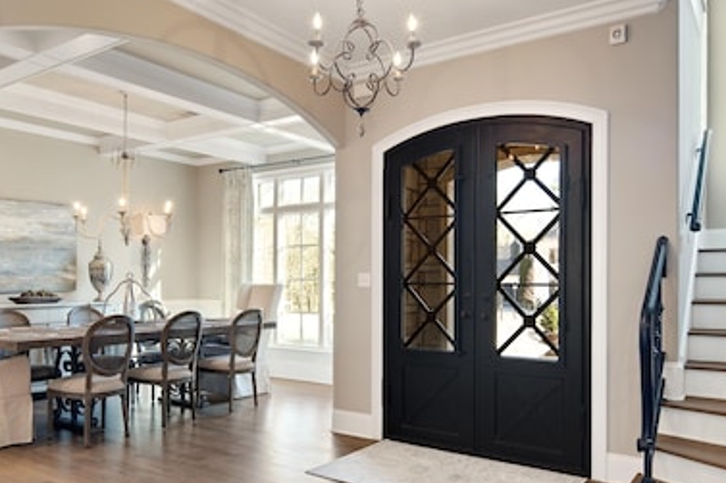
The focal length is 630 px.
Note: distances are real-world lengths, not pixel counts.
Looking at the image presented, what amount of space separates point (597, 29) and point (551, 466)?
286 cm

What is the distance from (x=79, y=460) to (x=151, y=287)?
4.48 metres

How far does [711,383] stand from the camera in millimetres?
3756

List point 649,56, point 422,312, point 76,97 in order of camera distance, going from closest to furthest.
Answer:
1. point 649,56
2. point 422,312
3. point 76,97

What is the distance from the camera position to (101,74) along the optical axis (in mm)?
4854

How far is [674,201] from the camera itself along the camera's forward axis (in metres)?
3.86

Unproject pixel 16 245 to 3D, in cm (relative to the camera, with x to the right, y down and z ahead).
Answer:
(-393, 4, 710)

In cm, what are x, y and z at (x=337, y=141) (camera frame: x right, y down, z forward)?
(-21, -82, 521)

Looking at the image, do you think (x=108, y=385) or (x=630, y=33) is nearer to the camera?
(x=630, y=33)

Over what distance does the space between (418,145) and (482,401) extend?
195cm

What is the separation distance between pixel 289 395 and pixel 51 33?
14.1 feet

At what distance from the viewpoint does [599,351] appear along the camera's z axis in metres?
4.06

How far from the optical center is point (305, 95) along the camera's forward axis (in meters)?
4.82

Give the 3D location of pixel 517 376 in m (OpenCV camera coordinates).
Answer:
(1.05, 0.92, 4.35)

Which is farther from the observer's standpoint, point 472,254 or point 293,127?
point 293,127

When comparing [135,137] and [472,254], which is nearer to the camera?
[472,254]

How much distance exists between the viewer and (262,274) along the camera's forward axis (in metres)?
8.82

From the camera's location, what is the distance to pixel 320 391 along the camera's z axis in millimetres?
7179

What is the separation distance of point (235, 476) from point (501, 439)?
1810mm

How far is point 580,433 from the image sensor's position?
162 inches

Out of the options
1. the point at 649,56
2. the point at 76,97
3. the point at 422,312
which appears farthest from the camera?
the point at 76,97

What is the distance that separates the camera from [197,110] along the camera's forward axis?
5895 millimetres

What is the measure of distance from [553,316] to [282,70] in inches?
102
